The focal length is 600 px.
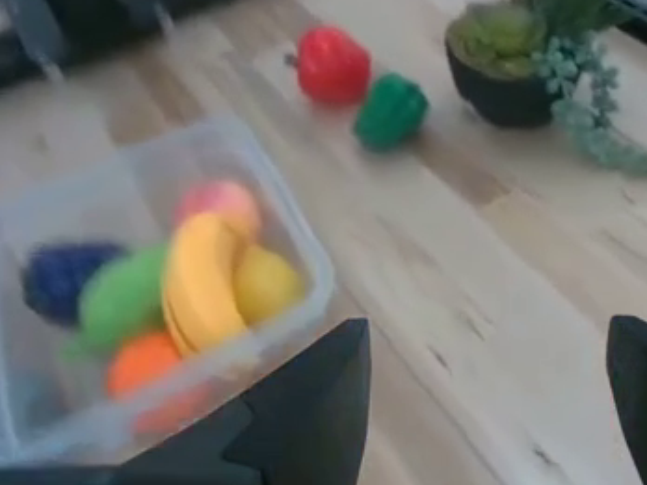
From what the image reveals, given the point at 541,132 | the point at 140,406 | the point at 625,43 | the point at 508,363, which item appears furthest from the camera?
the point at 625,43

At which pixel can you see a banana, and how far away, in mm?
(203,277), 324 mm

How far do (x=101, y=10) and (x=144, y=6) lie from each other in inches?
1.42

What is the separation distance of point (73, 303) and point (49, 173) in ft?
0.58

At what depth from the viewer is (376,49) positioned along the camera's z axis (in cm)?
52.8

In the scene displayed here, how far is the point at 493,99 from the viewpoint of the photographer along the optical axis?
15.80 inches

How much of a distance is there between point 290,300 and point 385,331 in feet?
0.19

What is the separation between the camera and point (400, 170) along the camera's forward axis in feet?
1.40

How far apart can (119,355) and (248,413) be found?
0.910 ft

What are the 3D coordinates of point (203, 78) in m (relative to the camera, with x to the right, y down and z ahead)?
(-0.100, -0.141, 0.545)

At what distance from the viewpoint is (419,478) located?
11.45 inches

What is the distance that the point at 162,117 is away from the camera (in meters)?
0.52

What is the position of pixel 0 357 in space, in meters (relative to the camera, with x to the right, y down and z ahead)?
(-0.154, 0.056, 0.325)

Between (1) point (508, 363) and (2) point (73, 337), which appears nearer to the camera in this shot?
(1) point (508, 363)

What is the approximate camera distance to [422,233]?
1.269 ft

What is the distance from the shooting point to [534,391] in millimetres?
303

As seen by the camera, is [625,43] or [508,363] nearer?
[508,363]

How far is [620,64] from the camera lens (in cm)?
45.2
